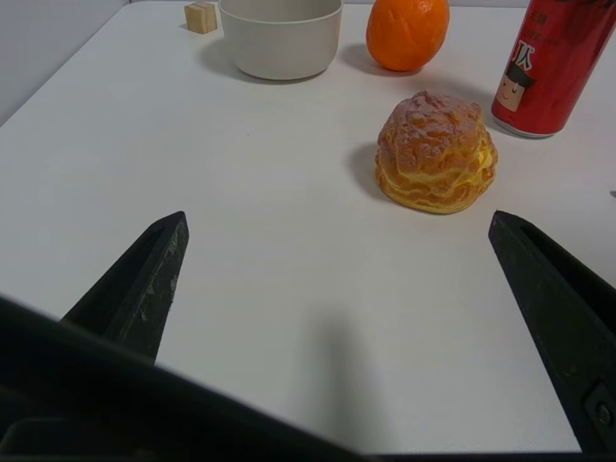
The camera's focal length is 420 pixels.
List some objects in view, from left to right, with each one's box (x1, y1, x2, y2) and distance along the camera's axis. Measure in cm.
- white bowl: [219, 0, 343, 80]; 34.6 cm
- orange fruit: [366, 0, 449, 71]; 36.1 cm
- brown bread bun: [375, 91, 497, 214]; 22.8 cm

